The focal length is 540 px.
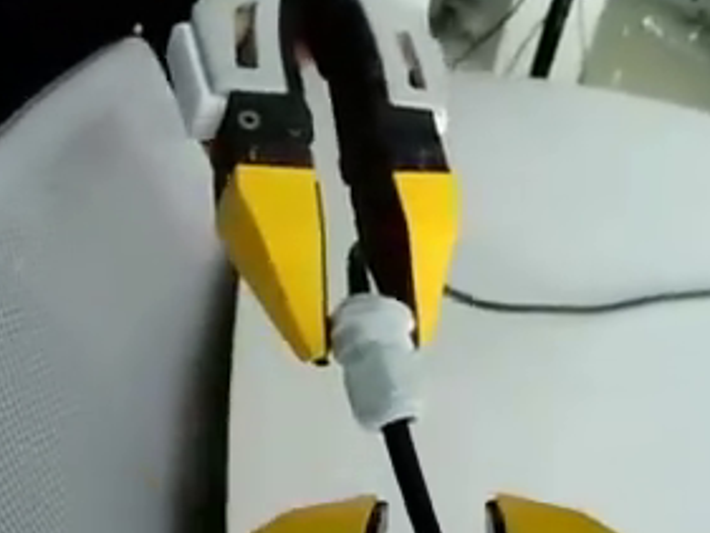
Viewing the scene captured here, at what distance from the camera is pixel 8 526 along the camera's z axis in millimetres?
173

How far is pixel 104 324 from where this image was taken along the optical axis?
273 mm

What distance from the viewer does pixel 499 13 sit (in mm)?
2023

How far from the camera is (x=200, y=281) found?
36.4cm

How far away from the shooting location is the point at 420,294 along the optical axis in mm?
139

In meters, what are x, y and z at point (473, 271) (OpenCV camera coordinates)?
(0.089, 0.004, 0.397)

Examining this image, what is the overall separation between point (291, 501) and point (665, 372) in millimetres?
280

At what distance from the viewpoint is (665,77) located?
2595mm

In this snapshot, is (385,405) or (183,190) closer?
(385,405)

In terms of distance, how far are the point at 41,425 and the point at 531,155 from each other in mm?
480

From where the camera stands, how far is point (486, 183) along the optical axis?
1.544 feet

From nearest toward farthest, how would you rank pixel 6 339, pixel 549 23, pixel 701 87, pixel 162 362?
pixel 6 339 < pixel 162 362 < pixel 549 23 < pixel 701 87

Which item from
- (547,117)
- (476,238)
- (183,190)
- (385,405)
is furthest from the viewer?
(547,117)

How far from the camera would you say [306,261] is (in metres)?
0.128

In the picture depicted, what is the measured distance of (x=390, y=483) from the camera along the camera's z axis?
28.2 cm

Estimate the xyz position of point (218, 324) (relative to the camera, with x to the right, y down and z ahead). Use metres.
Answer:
(-0.095, 0.040, 0.362)

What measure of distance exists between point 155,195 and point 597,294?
0.336 meters

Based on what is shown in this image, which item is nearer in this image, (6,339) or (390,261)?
(390,261)

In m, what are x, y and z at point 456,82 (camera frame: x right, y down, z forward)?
(0.116, -0.216, 0.592)

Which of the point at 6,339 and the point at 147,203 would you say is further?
the point at 147,203

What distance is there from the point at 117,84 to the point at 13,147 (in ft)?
0.295

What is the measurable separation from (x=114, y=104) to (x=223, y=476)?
23.1 cm

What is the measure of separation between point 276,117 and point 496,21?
7.309ft
